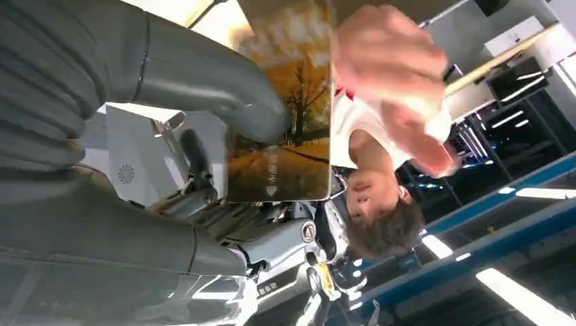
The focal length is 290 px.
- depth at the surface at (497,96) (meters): 2.35
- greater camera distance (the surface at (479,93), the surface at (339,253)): surface at (479,93)
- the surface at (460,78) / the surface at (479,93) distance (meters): 0.38
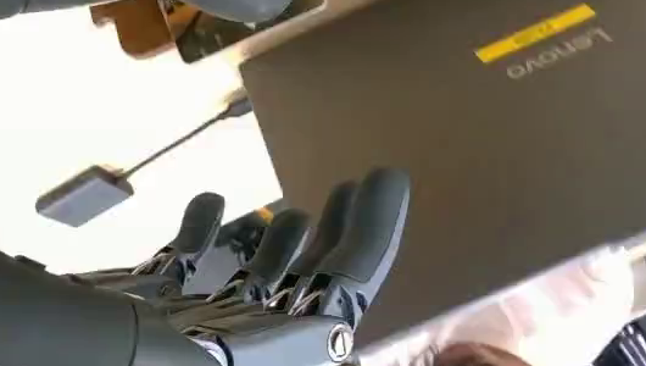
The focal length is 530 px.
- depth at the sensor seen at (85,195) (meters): 0.45
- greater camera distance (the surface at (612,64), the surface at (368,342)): surface at (612,64)
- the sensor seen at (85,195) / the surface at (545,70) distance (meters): 0.37
